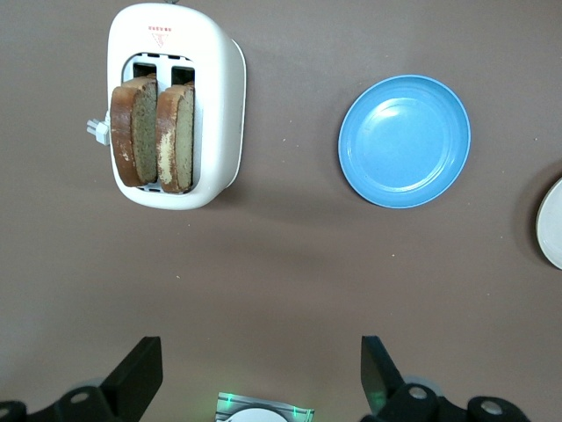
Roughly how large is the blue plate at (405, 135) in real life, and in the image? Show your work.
Actual size ~ 19.6 cm
Edges: (355, 190), (453, 92)
Size in pixels = sqrt((453 - 355)**2 + (190 - 92)**2) = 139 px
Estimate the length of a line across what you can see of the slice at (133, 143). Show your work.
Actual size ~ 10.4 cm
Edges: (133, 78), (133, 185)
Size in pixels = 185 - 78 = 107 px
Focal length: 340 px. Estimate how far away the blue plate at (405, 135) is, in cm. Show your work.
Distance = focal length * actual size / size in pixels = 340 * 19.6 / 139 = 47.9 cm
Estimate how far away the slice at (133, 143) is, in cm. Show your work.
Distance = focal length * actual size / size in pixels = 340 * 10.4 / 107 = 33.0 cm
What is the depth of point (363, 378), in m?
0.14
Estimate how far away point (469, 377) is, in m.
0.65
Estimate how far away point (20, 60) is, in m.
0.51
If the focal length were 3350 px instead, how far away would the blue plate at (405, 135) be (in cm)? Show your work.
Distance = focal length * actual size / size in pixels = 3350 * 19.6 / 139 = 472.4 cm
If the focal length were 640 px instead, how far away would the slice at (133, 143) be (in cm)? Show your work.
Distance = focal length * actual size / size in pixels = 640 * 10.4 / 107 = 62.2 cm
